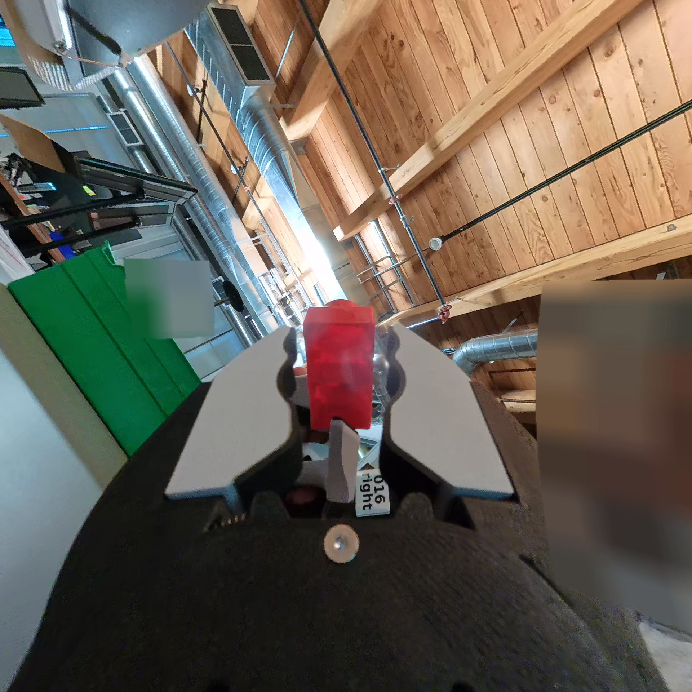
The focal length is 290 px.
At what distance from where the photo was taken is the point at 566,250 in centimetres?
220.5

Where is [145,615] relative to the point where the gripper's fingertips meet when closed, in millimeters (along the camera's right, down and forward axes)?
(-28, 49, -102)

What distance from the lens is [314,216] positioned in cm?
295.2

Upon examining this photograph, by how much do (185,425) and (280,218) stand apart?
5.120 metres

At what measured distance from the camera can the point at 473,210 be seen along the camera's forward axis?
254.6cm

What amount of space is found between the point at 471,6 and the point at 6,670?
10.248ft

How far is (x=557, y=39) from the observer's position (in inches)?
58.24

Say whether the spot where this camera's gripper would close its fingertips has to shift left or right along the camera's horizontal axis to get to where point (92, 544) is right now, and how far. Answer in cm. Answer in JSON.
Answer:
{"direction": "left", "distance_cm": 4.5}

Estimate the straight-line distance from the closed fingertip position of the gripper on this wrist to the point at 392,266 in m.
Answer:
3.411

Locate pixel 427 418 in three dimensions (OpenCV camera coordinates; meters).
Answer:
(0.022, 0.020, 0.079)

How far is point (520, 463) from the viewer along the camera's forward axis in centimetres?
6.7

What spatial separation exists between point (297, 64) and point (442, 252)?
2.523m

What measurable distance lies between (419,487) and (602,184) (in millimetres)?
2702

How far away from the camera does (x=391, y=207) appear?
122.46 inches

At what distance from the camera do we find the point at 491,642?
4.0 centimetres

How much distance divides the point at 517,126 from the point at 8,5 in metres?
2.700

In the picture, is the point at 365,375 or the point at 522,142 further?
the point at 522,142

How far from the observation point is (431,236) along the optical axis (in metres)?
2.941

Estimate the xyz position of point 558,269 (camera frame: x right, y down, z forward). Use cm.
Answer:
(146.9, -52.6, 200.5)

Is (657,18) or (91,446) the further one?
(657,18)

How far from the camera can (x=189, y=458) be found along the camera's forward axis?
0.069 m

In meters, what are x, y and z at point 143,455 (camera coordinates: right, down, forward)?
(-0.048, 0.026, 0.069)

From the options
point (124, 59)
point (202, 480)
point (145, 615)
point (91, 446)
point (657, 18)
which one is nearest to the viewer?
point (145, 615)

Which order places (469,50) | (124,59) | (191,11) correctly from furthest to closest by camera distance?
(469,50)
(191,11)
(124,59)

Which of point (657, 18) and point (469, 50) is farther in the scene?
point (469, 50)

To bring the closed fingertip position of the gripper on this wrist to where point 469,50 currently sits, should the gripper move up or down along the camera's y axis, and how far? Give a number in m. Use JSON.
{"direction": "up", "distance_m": 2.071}

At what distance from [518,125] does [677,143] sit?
875 mm
